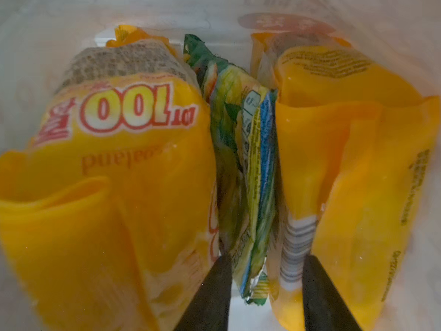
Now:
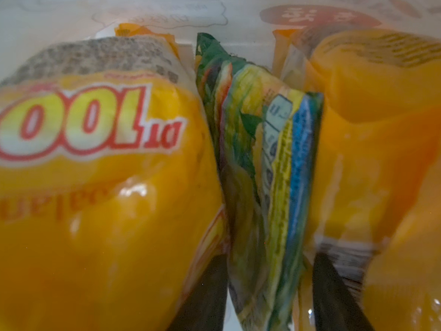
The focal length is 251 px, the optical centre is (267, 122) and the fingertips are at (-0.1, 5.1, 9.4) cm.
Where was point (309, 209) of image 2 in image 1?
[275, 166]
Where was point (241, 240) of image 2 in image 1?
[226, 201]
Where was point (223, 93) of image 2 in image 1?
[210, 87]
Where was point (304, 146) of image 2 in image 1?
[268, 124]
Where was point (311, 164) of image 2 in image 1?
[274, 135]
